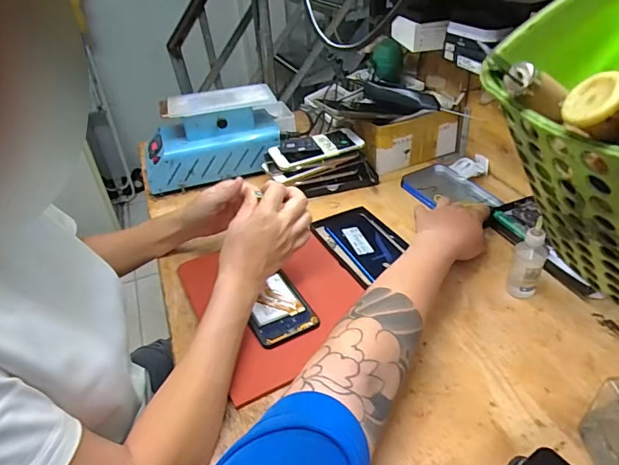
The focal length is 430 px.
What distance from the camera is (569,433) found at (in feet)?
1.291

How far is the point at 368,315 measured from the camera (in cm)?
36.5

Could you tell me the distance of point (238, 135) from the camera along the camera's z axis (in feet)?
2.417

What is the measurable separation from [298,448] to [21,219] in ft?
2.883

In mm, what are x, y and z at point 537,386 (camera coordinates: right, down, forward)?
(230, 155, 432)

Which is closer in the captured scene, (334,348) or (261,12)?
(334,348)

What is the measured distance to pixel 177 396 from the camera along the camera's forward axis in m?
0.392

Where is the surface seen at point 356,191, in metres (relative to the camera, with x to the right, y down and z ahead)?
(0.080, -0.070, 0.733)

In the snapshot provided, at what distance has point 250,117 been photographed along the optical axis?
73.7 cm

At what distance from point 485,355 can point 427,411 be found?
0.097 m

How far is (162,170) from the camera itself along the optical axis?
72.5 cm

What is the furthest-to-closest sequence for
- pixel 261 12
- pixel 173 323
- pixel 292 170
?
pixel 261 12, pixel 292 170, pixel 173 323

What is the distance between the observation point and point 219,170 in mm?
759

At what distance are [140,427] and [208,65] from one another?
1.168 meters

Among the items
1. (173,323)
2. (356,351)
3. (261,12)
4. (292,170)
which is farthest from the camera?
(261,12)

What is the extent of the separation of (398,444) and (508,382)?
134 mm

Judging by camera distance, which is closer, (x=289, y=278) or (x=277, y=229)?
(x=277, y=229)

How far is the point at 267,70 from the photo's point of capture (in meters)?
0.904

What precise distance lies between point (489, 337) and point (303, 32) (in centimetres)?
146.5

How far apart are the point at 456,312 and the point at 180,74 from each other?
1.085m

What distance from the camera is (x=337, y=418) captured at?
0.914 feet

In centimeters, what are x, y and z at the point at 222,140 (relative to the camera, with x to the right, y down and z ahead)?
(-14.7, -15.5, 72.8)
